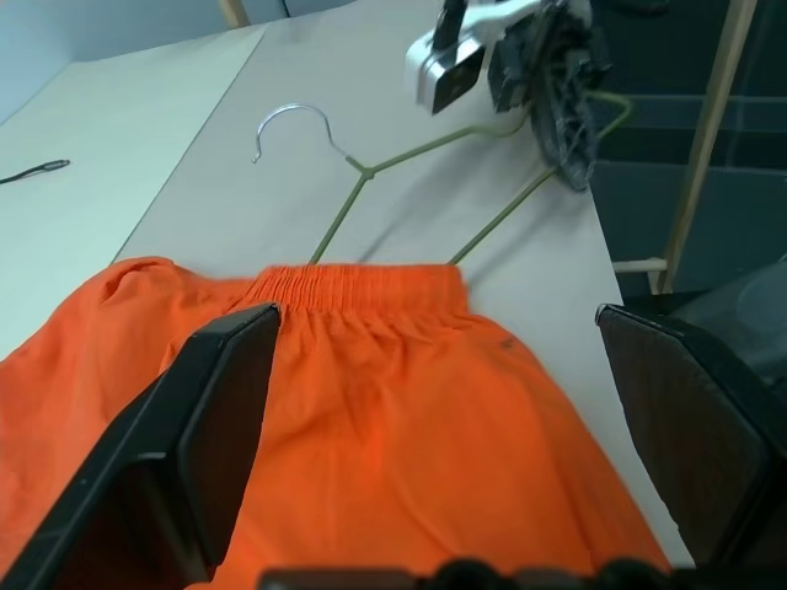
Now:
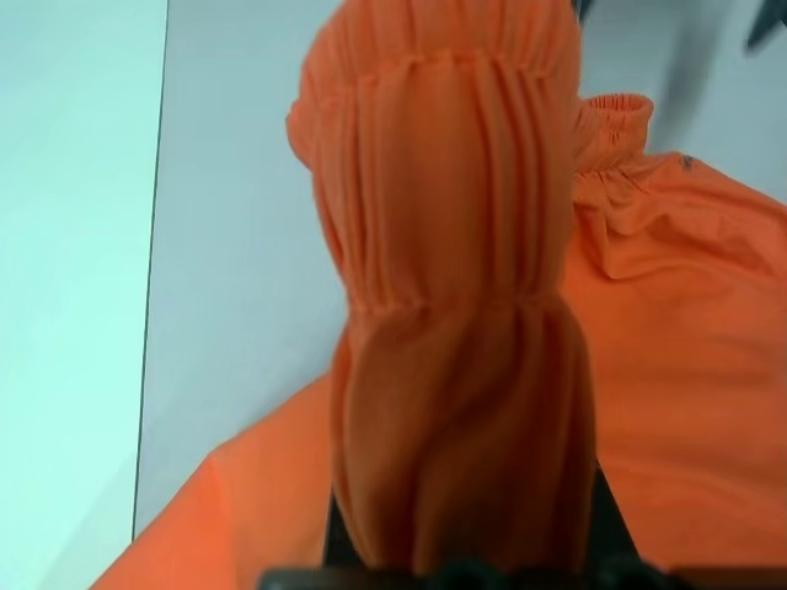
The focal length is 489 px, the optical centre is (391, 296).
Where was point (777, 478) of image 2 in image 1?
out of view
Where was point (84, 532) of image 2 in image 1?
out of view
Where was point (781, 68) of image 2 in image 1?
[610, 278]
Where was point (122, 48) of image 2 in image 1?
[139, 195]
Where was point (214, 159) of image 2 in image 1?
hidden
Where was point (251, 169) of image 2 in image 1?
hidden
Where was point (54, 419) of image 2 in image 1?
out of view
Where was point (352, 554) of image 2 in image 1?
on the gripper
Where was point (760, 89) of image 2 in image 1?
[589, 292]
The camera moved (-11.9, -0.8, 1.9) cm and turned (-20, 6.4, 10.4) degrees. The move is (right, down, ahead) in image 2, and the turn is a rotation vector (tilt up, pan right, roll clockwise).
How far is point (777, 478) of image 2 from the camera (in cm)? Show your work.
Match in image 1: out of view, so can't triangulate
Estimated depth ≈ 15.0 cm
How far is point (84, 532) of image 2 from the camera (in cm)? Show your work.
Match in image 1: out of view, so can't triangulate
Estimated depth ≈ 26.0 cm
